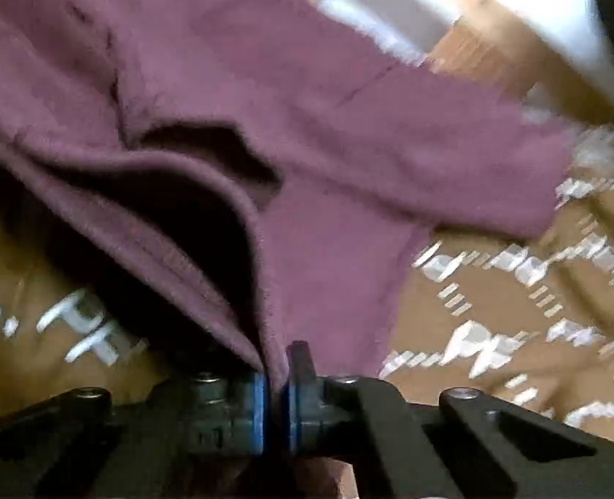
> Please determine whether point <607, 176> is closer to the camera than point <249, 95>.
no
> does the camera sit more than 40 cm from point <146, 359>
no
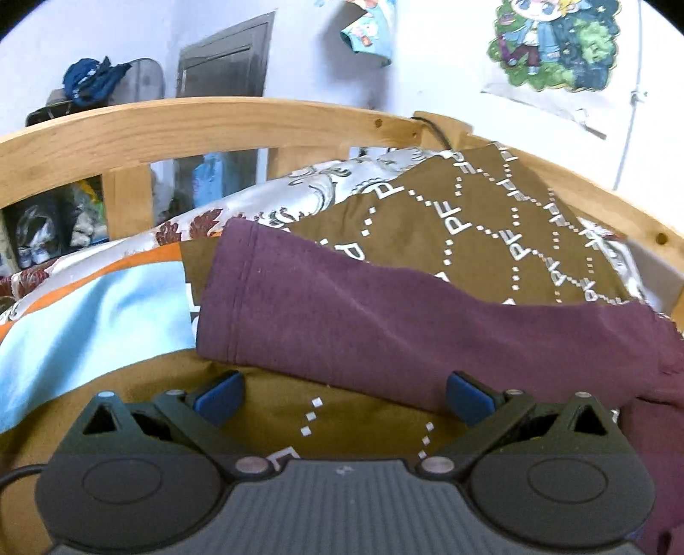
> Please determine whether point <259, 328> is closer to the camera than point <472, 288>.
yes
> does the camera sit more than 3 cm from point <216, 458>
yes
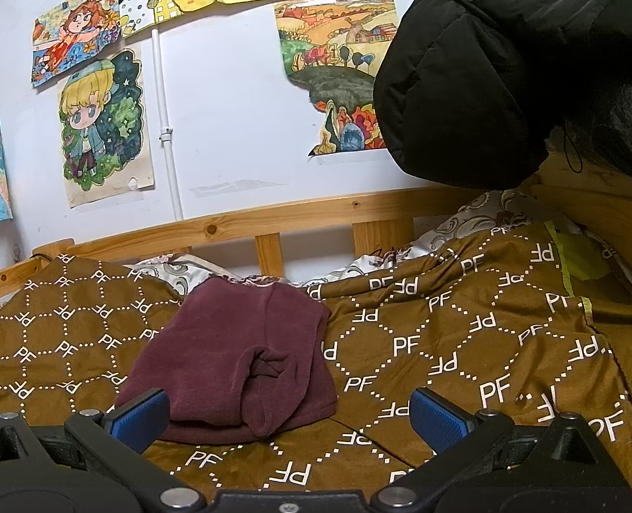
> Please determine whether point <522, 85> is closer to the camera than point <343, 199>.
yes
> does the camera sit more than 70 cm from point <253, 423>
no
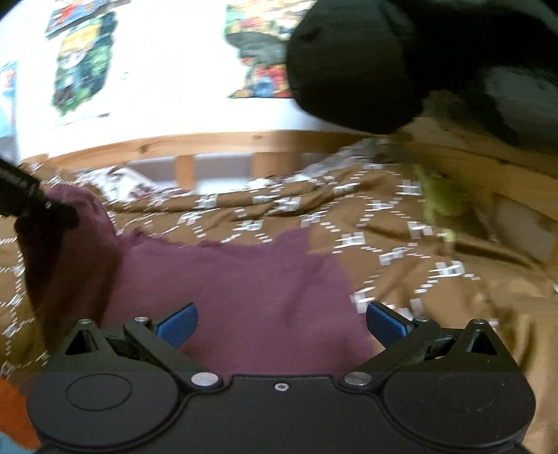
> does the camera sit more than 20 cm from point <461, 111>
yes
